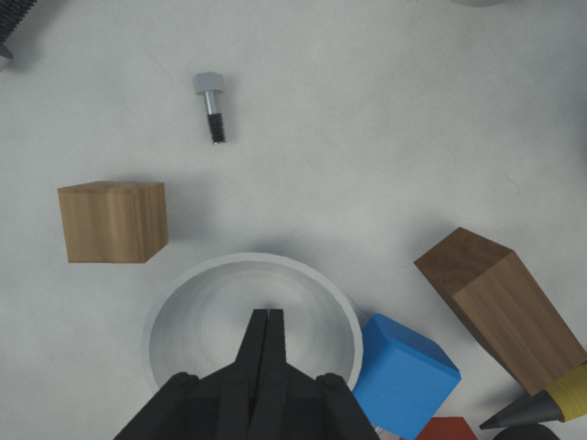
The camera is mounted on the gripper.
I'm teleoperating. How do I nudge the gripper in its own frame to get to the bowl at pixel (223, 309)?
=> Looks like 1.9 cm left, 0.5 cm up and 0.4 cm forward.
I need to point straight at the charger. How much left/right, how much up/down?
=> The offset is 5.2 cm right and 1.5 cm down.
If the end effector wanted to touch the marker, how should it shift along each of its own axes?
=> Shift 12.3 cm right, 4.0 cm down and 0.0 cm forward.
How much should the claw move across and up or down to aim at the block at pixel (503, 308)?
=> Slide 8.1 cm right and 1.8 cm up.
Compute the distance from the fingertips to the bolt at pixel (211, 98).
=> 8.9 cm.
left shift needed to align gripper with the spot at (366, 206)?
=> no
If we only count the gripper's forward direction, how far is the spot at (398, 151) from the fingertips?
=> Around 1.1 cm to go.
